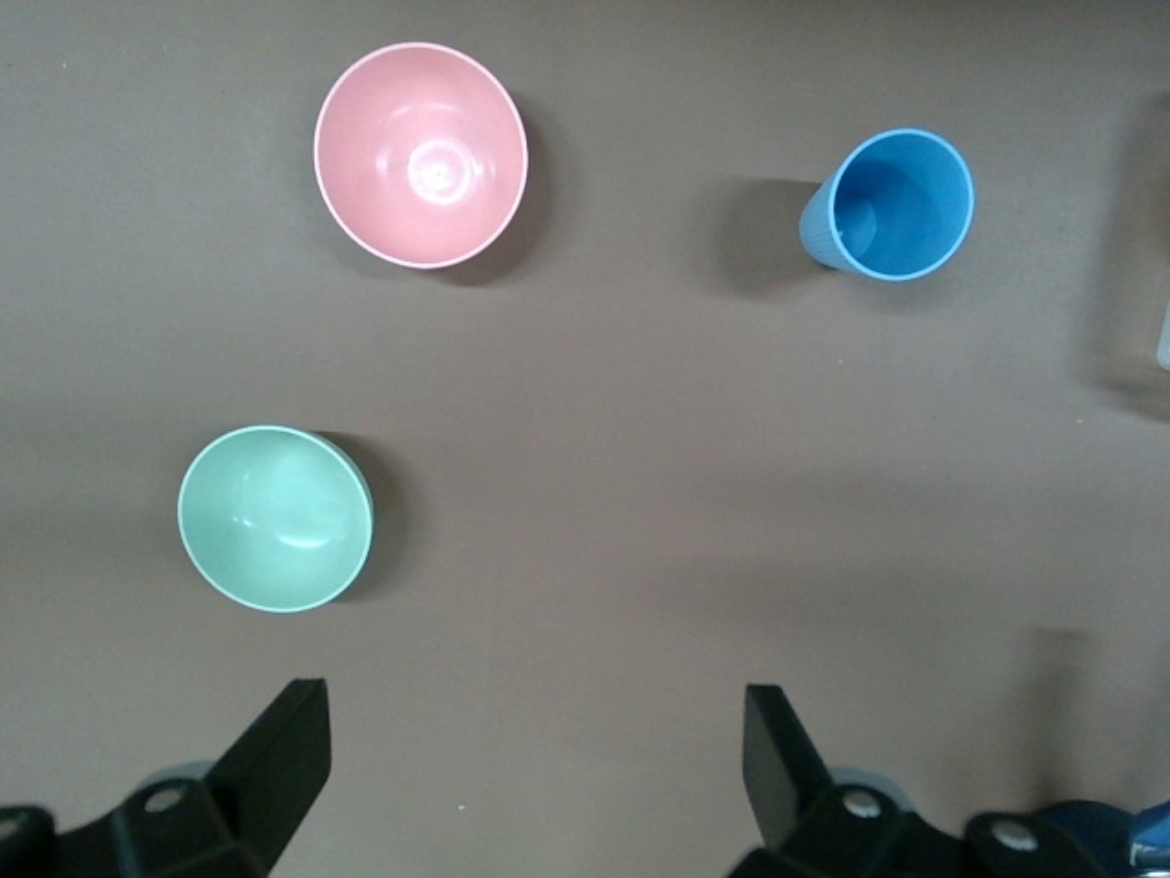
### What does the green bowl at 275,502 measure across?
Something like 131 mm.

### how wide would u say the pink bowl at 421,147 is
About 133 mm.

### How far from the green bowl at 275,502 is the pink bowl at 421,147?
About 282 mm.

